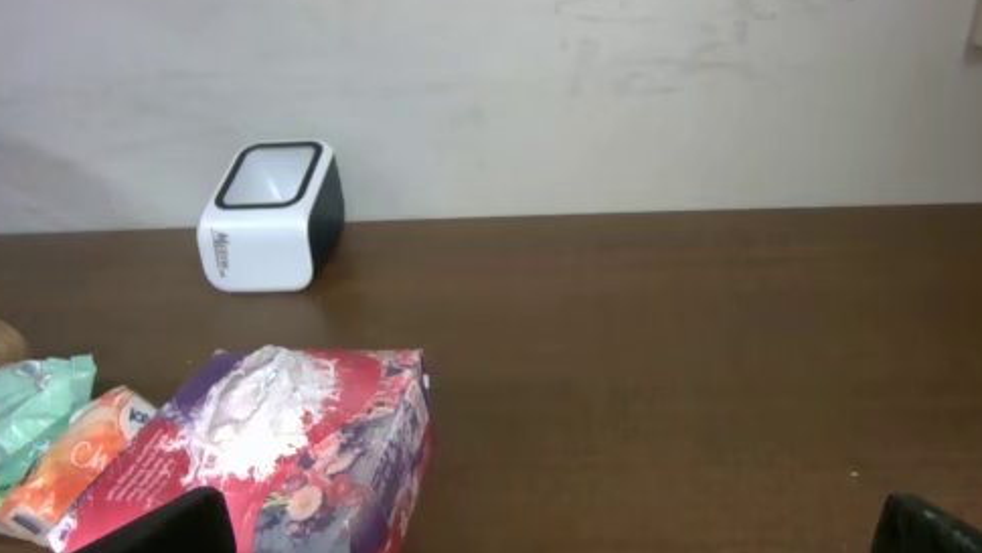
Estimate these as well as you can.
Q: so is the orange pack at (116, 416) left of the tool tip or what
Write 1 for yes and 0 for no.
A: 1
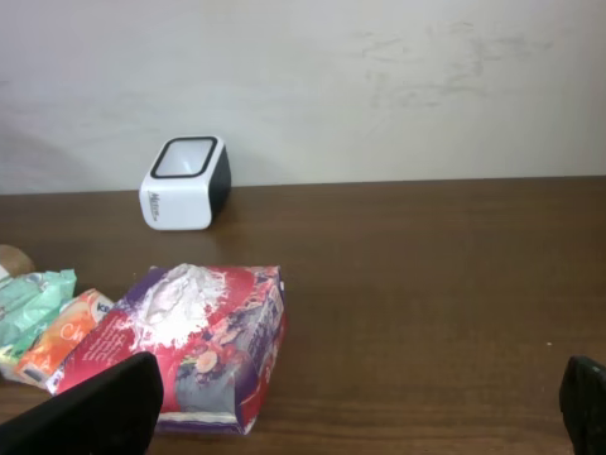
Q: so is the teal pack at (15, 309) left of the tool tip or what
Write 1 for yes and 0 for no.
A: 1
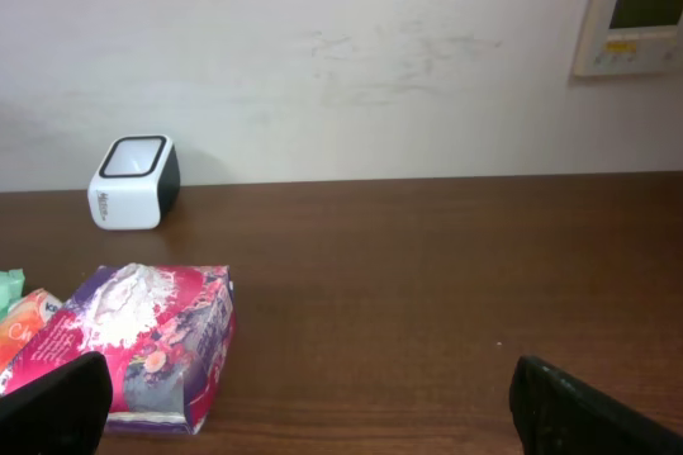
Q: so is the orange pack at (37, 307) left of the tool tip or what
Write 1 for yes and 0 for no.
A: 1
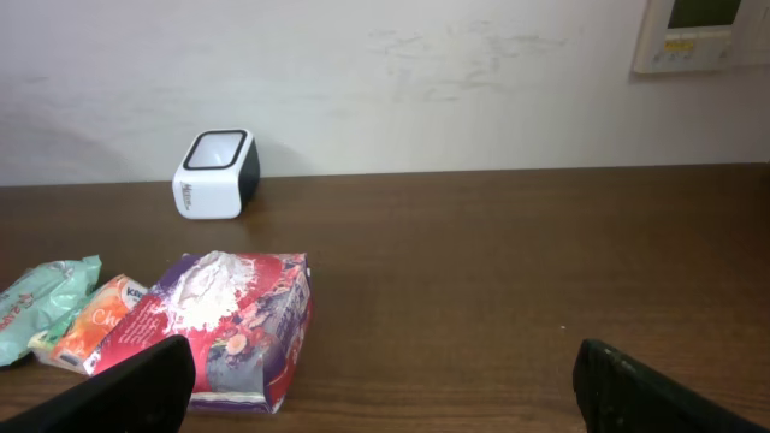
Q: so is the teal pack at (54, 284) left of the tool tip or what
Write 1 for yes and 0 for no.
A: 1
